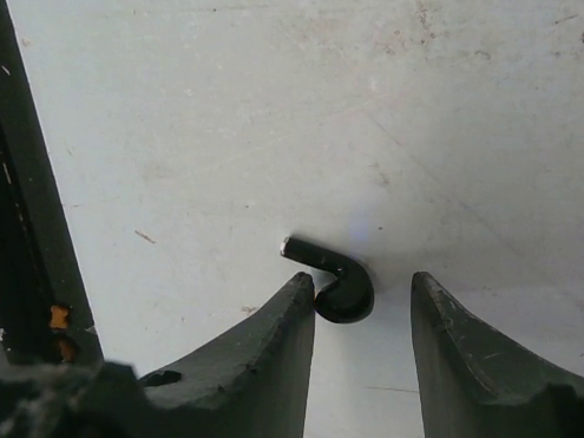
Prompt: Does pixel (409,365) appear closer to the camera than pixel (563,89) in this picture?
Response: no

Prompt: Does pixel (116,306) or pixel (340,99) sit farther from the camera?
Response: pixel (116,306)

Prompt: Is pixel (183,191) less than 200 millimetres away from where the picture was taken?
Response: yes

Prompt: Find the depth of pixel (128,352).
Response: 185 millimetres

